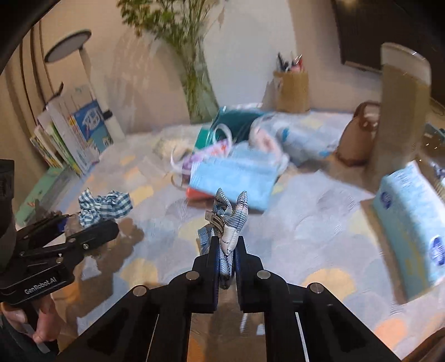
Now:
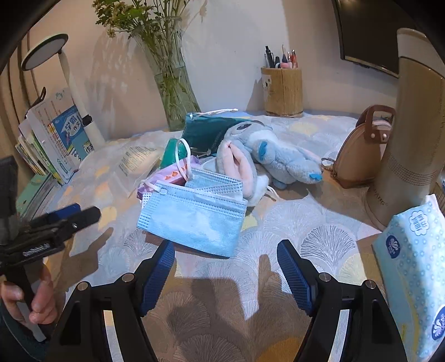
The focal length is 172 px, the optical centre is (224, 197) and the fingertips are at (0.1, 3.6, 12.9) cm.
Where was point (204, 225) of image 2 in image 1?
[246, 184]
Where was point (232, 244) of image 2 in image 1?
[268, 200]
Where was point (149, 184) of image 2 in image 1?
[198, 156]
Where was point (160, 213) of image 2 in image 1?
[210, 177]
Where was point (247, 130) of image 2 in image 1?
[271, 120]
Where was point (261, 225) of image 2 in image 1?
[286, 190]
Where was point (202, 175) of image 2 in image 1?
[240, 151]
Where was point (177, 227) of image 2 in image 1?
[225, 186]
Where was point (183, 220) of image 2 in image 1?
[229, 181]
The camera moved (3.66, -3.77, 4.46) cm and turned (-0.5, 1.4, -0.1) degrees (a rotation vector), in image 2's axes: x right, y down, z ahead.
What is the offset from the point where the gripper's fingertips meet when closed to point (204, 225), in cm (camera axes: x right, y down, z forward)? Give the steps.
Match in image 1: (246, 184)
Lens distortion: small
Corrected for the turn = (246, 184) rotated by (0.5, -1.4, 0.1) degrees = (242, 183)
Shift in y = 183 - 225 = -42 px
Pixels from centre = 183 - 197 = -14 px
Depth = (focal length * move down - pixels from centre * move ahead) / shift = (172 * (-3.77) - (-14) * 4.46) / (-42) = (-648.44 - (-62.44)) / (-42) = -586 / (-42) = 14.0 cm
Right of the camera = (x - centre x) * depth / focal length = (204 - 224) * 14.0 / 172 = -1.6 cm
Down from the camera = (y - centre y) * depth / focal length = (225 - 197) * 14.0 / 172 = 2.3 cm
Offset = (right, down, depth) - fingertips = (-1.6, 2.3, 14.0) - (0.1, 3.6, 12.9) = (-1.7, -1.3, 1.1) cm
Between the fingers? maybe
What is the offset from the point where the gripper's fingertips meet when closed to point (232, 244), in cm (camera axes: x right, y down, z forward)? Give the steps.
Match in image 1: (268, 200)
Lens distortion: small
Corrected for the turn = (268, 200) rotated by (0.5, -1.4, 0.1) degrees = (264, 199)
Shift in y = 199 - 244 = -45 px
Pixels from centre = 199 - 197 = 2 px
Depth = (focal length * move down - pixels from centre * move ahead) / shift = (172 * (-3.77) - 2 * 4.46) / (-45) = (-648.44 - 8.92) / (-45) = -657.36 / (-45) = 14.6 cm
Right of the camera = (x - centre x) * depth / focal length = (232 - 224) * 14.6 / 172 = 0.7 cm
Down from the camera = (y - centre y) * depth / focal length = (244 - 197) * 14.6 / 172 = 4.0 cm
Offset = (right, down, depth) - fingertips = (0.7, 4.0, 14.6) - (0.1, 3.6, 12.9) = (0.6, 0.4, 1.7) cm
Between the fingers? maybe
